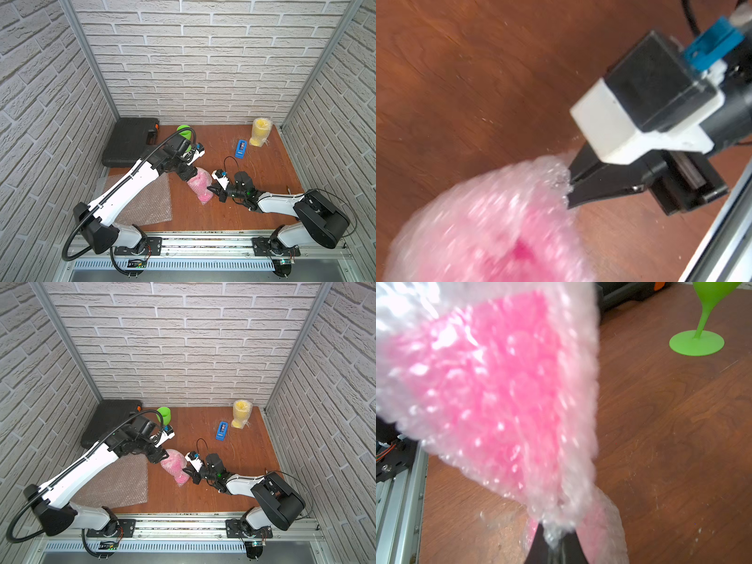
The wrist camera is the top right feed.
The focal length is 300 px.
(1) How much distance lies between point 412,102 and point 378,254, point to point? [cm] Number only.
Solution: 15.7
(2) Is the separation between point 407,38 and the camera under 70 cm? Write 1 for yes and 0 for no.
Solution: 1
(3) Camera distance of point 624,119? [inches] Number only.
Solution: 5.7
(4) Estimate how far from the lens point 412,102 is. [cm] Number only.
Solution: 30.9
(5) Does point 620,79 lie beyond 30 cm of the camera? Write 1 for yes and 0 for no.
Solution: 0
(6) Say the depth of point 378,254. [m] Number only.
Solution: 0.266
